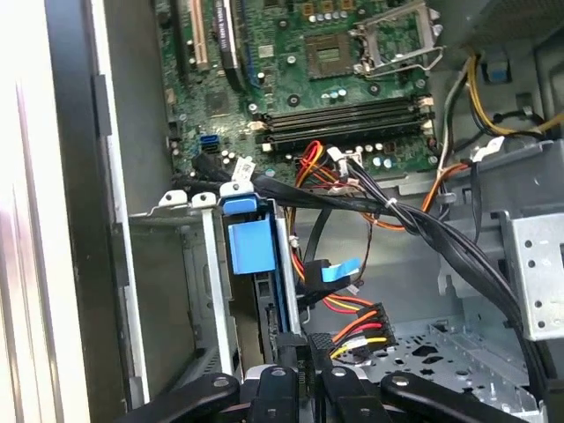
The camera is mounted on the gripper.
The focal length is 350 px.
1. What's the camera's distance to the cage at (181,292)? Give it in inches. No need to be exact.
12
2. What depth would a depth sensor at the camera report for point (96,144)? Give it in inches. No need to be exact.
7
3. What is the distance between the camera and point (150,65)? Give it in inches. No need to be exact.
12
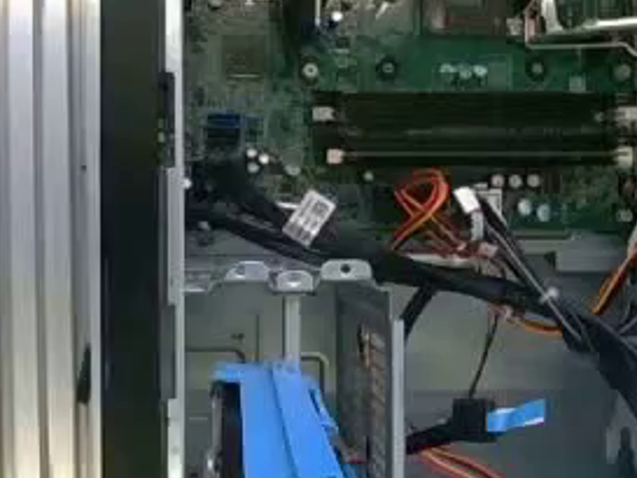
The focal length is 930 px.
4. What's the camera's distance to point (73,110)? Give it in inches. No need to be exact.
19
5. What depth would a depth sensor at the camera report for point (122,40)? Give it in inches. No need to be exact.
12
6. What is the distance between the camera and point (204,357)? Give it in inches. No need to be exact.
18
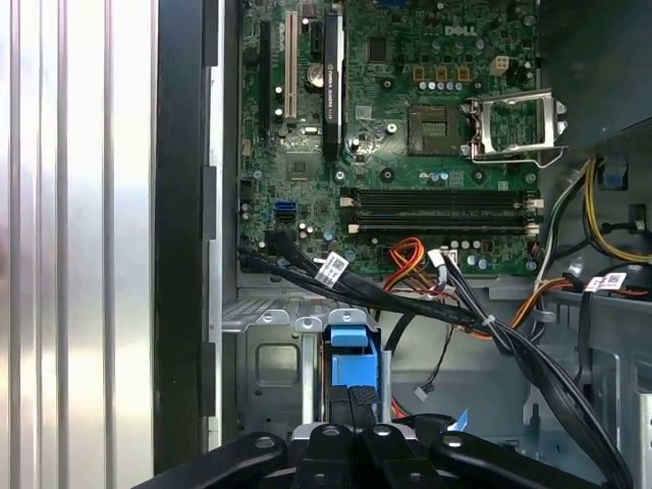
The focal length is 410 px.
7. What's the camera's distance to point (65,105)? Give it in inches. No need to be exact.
14
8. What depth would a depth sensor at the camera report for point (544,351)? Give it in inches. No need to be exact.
11
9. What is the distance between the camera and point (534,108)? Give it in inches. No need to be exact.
13
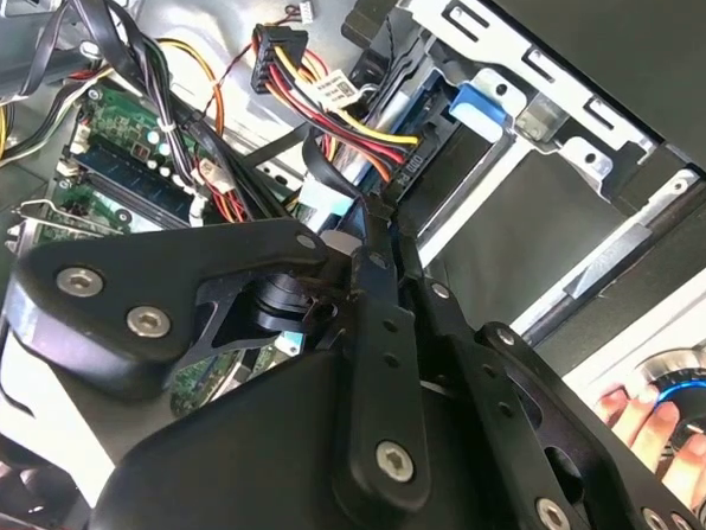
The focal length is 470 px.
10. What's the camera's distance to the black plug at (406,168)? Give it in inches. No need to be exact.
6
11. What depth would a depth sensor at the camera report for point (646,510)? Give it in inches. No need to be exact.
3
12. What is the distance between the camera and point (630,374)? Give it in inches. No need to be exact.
15
